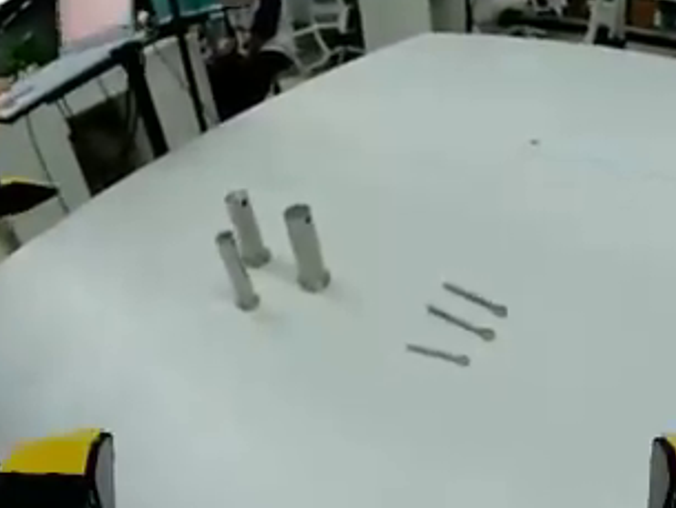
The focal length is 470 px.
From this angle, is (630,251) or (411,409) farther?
(630,251)

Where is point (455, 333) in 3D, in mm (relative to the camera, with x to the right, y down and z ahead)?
(76, 52, 296)

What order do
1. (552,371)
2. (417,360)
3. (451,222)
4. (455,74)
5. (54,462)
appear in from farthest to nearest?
(455,74) > (451,222) > (417,360) > (552,371) > (54,462)

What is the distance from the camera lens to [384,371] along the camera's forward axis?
283 mm

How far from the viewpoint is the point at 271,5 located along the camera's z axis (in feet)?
7.48

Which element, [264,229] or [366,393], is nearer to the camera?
[366,393]

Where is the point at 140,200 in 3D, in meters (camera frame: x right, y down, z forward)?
(-0.249, -0.065, 0.553)

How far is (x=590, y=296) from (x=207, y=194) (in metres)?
0.42

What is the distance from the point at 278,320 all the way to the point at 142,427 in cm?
12.4

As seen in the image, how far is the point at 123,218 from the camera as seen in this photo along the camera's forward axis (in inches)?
20.50

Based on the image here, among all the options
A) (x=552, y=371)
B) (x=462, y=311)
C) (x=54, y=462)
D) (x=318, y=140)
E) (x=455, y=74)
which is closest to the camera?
(x=54, y=462)

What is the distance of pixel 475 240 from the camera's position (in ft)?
1.22

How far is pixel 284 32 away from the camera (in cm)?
240.6

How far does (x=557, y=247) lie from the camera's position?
1.135 ft

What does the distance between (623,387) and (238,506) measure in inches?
8.96

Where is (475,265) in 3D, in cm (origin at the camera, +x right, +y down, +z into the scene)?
(10.5, 0.9, 34.9)

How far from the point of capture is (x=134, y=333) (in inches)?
13.71

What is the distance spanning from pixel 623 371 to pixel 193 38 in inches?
90.27

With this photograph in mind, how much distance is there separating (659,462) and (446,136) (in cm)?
51.6

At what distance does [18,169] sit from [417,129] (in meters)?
1.98

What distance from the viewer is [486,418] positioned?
0.790ft

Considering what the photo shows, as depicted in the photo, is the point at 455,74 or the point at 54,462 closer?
the point at 54,462

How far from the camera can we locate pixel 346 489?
0.22m
